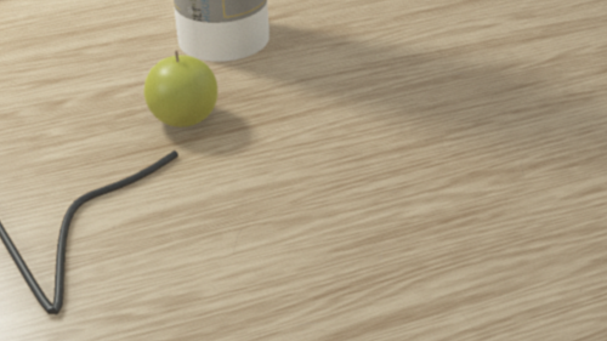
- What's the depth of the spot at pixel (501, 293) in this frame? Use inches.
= 21.3
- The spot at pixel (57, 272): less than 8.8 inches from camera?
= nope
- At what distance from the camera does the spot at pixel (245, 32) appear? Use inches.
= 30.0
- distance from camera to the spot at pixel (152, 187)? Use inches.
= 24.7
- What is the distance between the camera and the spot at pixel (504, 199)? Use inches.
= 24.1
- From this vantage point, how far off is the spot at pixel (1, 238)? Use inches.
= 22.8
